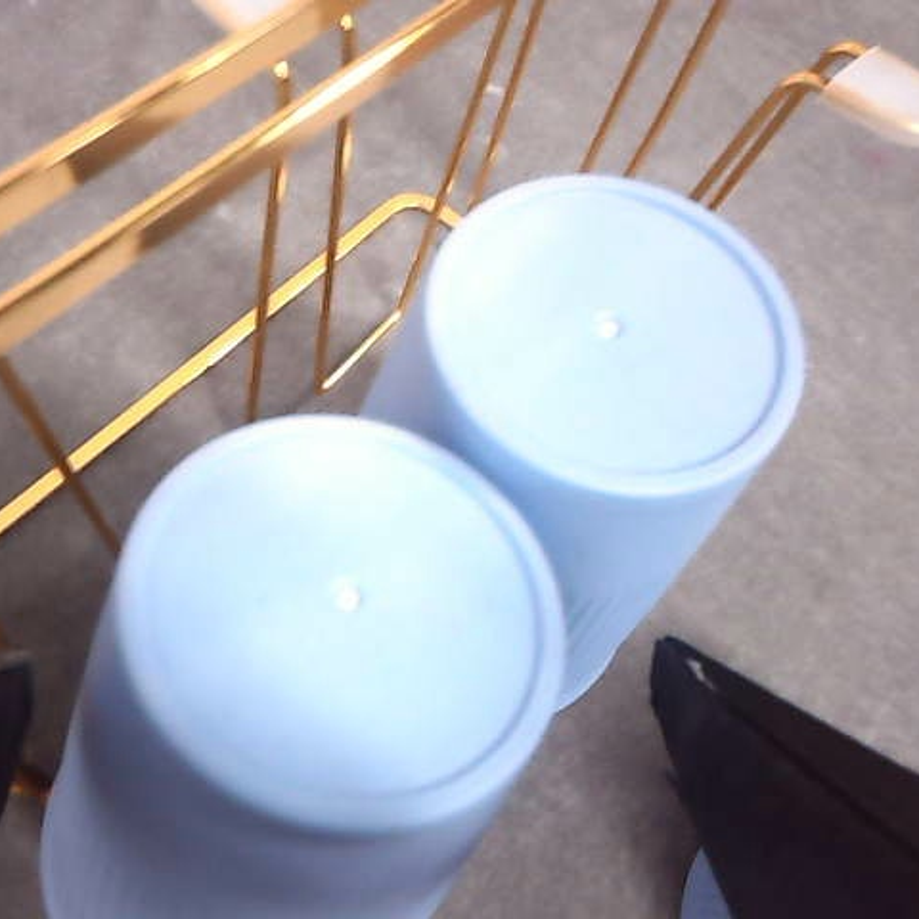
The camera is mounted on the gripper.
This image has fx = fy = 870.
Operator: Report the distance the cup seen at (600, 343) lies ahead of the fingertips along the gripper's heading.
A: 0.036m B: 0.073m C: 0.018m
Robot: C
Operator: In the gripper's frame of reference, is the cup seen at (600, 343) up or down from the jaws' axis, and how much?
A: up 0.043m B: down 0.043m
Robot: A
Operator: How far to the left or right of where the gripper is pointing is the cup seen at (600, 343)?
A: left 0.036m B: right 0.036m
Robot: B
